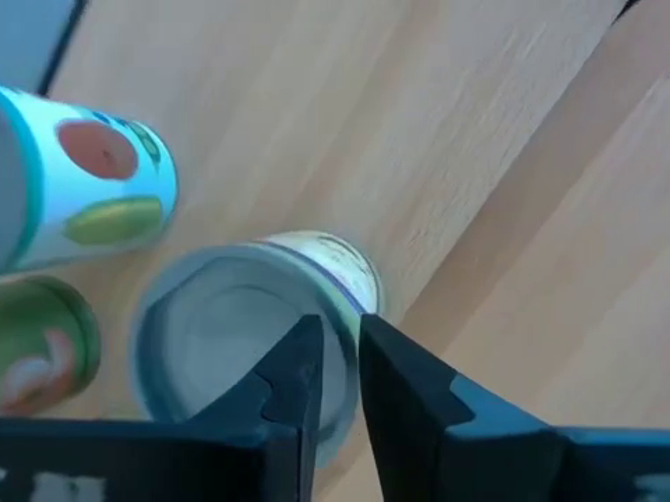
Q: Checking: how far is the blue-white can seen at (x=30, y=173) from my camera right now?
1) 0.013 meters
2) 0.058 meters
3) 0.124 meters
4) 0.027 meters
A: 3
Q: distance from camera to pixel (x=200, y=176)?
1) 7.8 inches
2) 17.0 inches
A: 1
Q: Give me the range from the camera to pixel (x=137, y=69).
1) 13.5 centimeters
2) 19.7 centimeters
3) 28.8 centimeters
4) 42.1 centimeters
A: 2
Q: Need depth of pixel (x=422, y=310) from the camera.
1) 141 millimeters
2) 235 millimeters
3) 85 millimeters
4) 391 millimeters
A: 2
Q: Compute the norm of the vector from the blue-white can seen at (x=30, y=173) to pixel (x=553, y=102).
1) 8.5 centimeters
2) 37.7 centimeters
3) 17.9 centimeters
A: 3
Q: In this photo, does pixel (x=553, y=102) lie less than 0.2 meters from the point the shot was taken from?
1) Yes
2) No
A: 1
